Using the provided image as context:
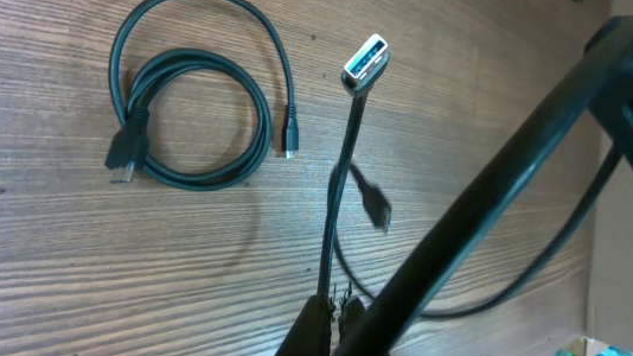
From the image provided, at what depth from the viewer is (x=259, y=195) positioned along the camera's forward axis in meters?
0.319

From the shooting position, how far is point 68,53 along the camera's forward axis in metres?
0.239

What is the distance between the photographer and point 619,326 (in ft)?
2.436

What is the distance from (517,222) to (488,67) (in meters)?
0.242

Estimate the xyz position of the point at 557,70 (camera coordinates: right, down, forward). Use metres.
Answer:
(0.405, -0.180, 0.619)

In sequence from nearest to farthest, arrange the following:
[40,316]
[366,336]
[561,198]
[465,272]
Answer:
[366,336] → [40,316] → [465,272] → [561,198]

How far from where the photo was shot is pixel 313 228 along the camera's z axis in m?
0.353

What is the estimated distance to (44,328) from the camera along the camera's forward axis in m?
0.241

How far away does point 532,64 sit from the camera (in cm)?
57.0

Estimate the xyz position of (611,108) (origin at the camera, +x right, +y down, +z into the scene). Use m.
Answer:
(0.099, -0.023, 0.123)

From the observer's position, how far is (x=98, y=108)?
250mm

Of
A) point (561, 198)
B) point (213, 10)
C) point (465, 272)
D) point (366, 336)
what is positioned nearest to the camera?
point (366, 336)

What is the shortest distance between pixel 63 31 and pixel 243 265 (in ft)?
0.655

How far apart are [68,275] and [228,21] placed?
206mm

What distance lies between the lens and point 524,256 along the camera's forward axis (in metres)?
0.597

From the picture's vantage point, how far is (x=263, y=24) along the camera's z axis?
0.305m

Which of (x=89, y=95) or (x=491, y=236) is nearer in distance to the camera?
(x=89, y=95)

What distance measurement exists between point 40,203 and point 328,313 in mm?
227

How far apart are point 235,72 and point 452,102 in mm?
282

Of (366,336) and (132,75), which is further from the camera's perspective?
(132,75)

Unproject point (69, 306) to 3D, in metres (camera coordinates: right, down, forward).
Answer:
(-0.155, 0.081, 0.248)

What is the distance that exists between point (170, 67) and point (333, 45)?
0.501ft

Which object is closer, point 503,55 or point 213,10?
point 213,10
